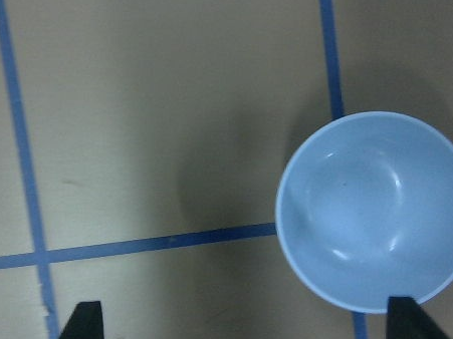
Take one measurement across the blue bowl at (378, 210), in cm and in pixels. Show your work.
Actual size ≈ 13.3 cm
Opposite edges: (377, 112), (377, 312)
Size in the image = 312 - 112 = 200 px
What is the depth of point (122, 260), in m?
0.359
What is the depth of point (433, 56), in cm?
35.5
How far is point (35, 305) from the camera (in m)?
0.360
